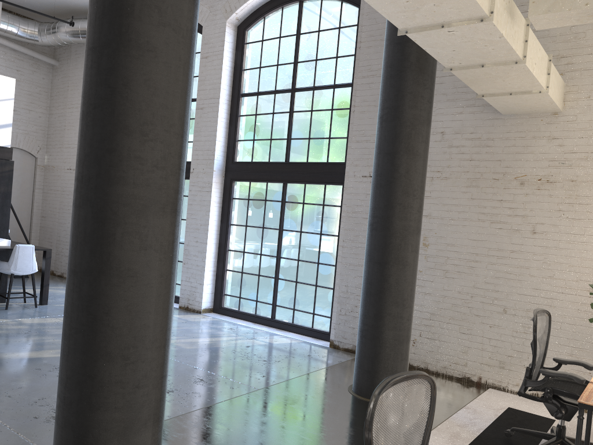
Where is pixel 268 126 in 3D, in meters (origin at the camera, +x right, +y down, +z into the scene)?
(-0.43, -1.64, 8.05)

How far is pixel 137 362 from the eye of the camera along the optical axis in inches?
95.7

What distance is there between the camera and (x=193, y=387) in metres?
4.82

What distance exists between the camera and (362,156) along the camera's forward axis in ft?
21.9

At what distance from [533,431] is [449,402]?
1014 mm

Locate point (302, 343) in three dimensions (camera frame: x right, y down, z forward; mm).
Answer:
(74, 1524, 6939)

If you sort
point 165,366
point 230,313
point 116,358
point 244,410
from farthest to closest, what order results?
point 230,313
point 244,410
point 165,366
point 116,358

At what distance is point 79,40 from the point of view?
10.1 metres

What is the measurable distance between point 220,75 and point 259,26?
1.00 m

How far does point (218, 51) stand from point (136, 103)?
642 cm

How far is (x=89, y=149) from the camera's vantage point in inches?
93.9

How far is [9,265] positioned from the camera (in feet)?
24.2

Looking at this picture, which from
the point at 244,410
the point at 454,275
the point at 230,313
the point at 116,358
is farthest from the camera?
the point at 230,313

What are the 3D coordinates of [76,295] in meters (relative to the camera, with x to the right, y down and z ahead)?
(-1.03, 0.30, 2.40)

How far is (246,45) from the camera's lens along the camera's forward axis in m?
8.39

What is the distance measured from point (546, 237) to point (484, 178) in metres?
0.92

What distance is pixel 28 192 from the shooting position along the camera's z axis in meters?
11.3

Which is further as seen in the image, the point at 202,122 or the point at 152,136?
the point at 202,122

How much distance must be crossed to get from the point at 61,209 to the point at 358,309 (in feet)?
24.3

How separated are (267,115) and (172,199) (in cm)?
580

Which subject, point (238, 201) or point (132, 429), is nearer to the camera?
point (132, 429)

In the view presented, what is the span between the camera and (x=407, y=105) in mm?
4827

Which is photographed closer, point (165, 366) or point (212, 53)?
point (165, 366)
